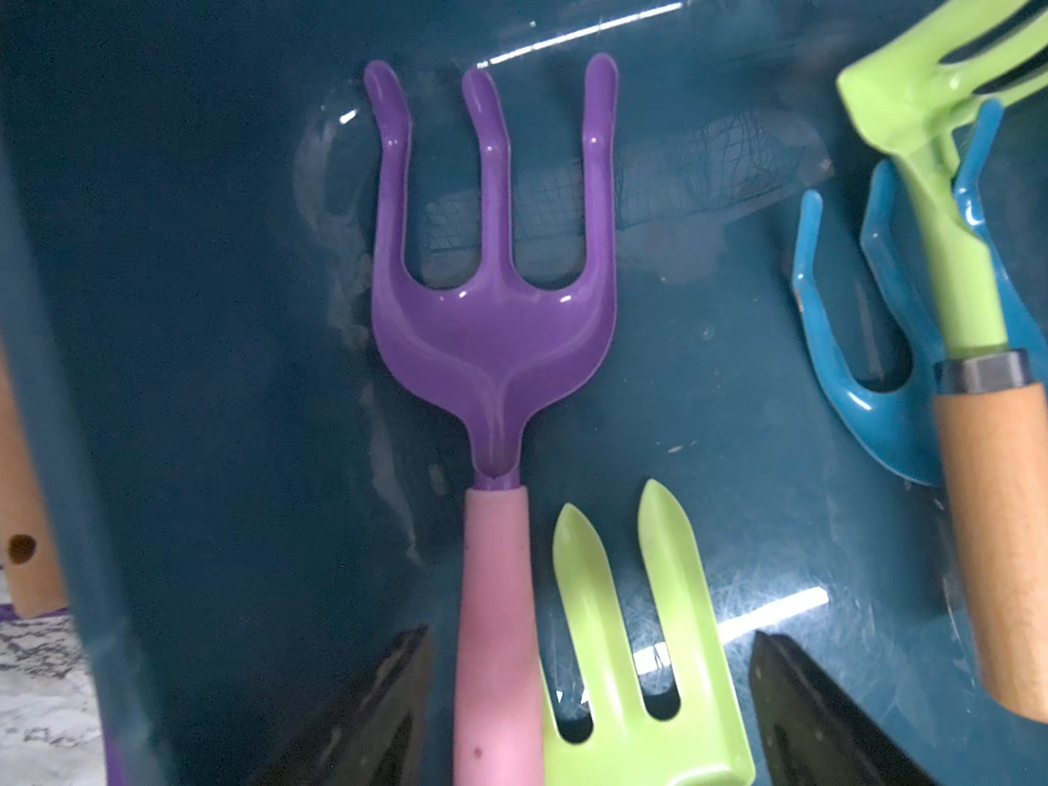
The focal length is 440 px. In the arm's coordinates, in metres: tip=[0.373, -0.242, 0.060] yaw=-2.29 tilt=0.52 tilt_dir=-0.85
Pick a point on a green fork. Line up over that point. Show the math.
Green fork: at (652, 751)
Going straight down, the gripper lands at: (578, 586)
Error right in the picture ≈ 0.021 m
Error up in the picture ≈ -0.045 m
Picture right, in the arm's axes = (cos(yaw), sin(yaw)) = (cos(-2.29), sin(-2.29)) = (-0.659, -0.752)
Picture up, in the arm's axes = (-sin(yaw), cos(yaw)) = (0.752, -0.659)
Move = error right × picture right + error up × picture up = 0.021 × (-0.659, -0.752) + (-0.045) × (0.752, -0.659) = (-0.048, 0.014) m
Target = tip + move = (0.373, -0.242) + (-0.048, 0.014) = (0.325, -0.228) m
Length of the move = √((-0.048)² + 0.014²) = 0.050 m
Lined up already (within 0.02 m)? 0.050 ≥ 0.02, so no
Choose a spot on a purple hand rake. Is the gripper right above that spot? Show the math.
Purple hand rake: at (494, 273)
Going straight down, the gripper lands at: (578, 586)
Error right in the picture ≈ -0.025 m
Error up in the picture ≈ 0.086 m
Picture right, in the arm's axes = (cos(yaw), sin(yaw)) = (cos(-2.29), sin(-2.29)) = (-0.659, -0.752)
Picture up, in the arm's axes = (-sin(yaw), cos(yaw)) = (0.752, -0.659)
Move = error right × picture right + error up × picture up = -0.025 × (-0.659, -0.752) + 0.086 × (0.752, -0.659) = (0.081, -0.038) m
Target = tip + move = (0.373, -0.242) + (0.081, -0.038) = (0.454, -0.280) m
Length of the move = √(0.081² + (-0.038)²) = 0.089 m
Lined up (within 0.02 m)? 0.089 ≥ 0.02, so no
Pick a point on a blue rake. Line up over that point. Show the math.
Blue rake: at (886, 426)
Going straight down, the gripper lands at: (578, 586)
Error right in the picture ≈ 0.093 m
Error up in the picture ≈ 0.044 m
Picture right, in the arm's axes = (cos(yaw), sin(yaw)) = (cos(-2.29), sin(-2.29)) = (-0.659, -0.752)
Picture up, in the arm's axes = (-sin(yaw), cos(yaw)) = (0.752, -0.659)
Move = error right × picture right + error up × picture up = 0.093 × (-0.659, -0.752) + 0.044 × (0.752, -0.659) = (-0.028, -0.099) m
Target = tip + move = (0.373, -0.242) + (-0.028, -0.099) = (0.345, -0.341) m
Length of the move = √((-0.028)² + (-0.099)²) = 0.103 m
Lined up already (within 0.02 m)? 0.103 ≥ 0.02, so no
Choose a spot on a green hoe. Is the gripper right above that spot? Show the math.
Green hoe: at (961, 273)
Going straight down, the gripper lands at: (578, 586)
Error right in the picture ≈ 0.093 m
Error up in the picture ≈ 0.080 m
Picture right, in the arm's axes = (cos(yaw), sin(yaw)) = (cos(-2.29), sin(-2.29)) = (-0.659, -0.752)
Picture up, in the arm's axes = (-sin(yaw), cos(yaw)) = (0.752, -0.659)
Move = error right × picture right + error up × picture up = 0.093 × (-0.659, -0.752) + 0.080 × (0.752, -0.659) = (-0.001, -0.123) m
Target = tip + move = (0.373, -0.242) + (-0.001, -0.123) = (0.372, -0.365) m
Length of the move = √((-0.001)² + (-0.123)²) = 0.123 m
Lined up (within 0.02 m)? 0.123 ≥ 0.02, so no
